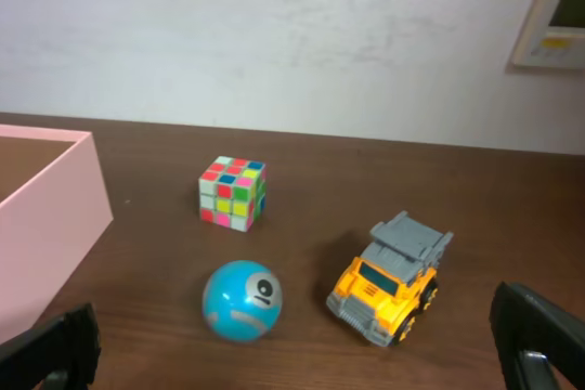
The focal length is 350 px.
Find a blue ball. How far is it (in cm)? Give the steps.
Pixel: (243, 294)
Opposite edges: (223, 337), (260, 264)
Span in the image = √((260 − 223)² + (337 − 264)²) = 82 px
Physical span ≈ 5.7 cm
Distance = focal length × physical span / span in the image = 350 × 5.7 / 82 = 24.3 cm
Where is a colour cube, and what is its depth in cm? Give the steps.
Pixel: (233, 179)
Opposite edges: (227, 227), (237, 158)
Span in the image = √((237 − 227)² + (227 − 158)²) = 70 px
Physical span ≈ 7.7 cm
Distance = focal length × physical span / span in the image = 350 × 7.7 / 70 = 38.5 cm
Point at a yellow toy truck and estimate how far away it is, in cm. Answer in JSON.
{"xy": [385, 290], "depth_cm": 26.0}
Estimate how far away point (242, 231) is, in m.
0.384
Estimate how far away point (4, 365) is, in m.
0.062
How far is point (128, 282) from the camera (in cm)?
31.5
